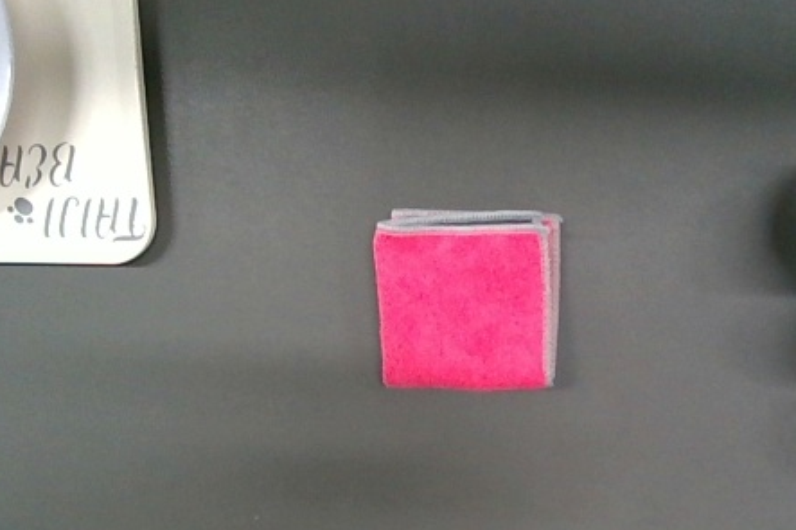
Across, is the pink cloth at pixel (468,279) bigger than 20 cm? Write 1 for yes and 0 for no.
0
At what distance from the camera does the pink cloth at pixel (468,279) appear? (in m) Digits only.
0.476
